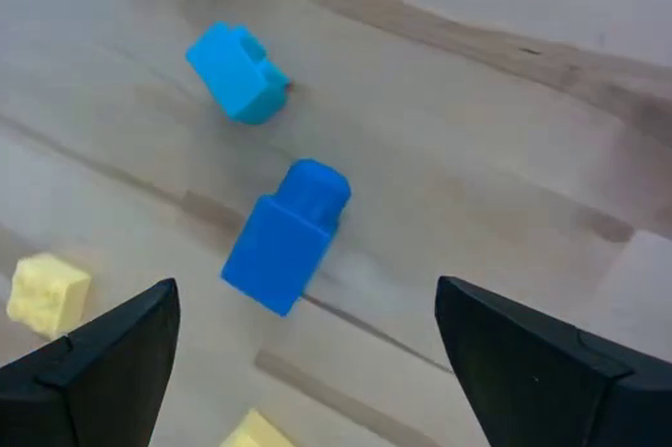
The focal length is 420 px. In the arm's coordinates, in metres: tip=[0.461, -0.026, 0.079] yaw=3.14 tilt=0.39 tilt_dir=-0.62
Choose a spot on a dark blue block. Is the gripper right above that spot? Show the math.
Dark blue block: at (284, 236)
Where the gripper would land: (359, 248)
Error right in the image ≈ -0.024 m
Error up in the image ≈ 0.010 m
Image right, in the arm's axes = (cos(yaw), sin(yaw)) = (cos(3.14), sin(3.14)) = (-1.000, 0.002)
Image up, in the arm's axes = (-sin(yaw), cos(yaw)) = (-0.002, -1.000)
Move = error right · image right + error up · image up = -0.024 · (-1.000, 0.002) + 0.010 · (-0.002, -1.000) = (0.024, -0.010) m
New position = tip + move = (0.461, -0.026) + (0.024, -0.010) = (0.485, -0.036) m
Length of the move = √(0.024² + (-0.010)²) = 0.026 m
Lined up (within 0.02 m)? 0.026 ≥ 0.02, so no
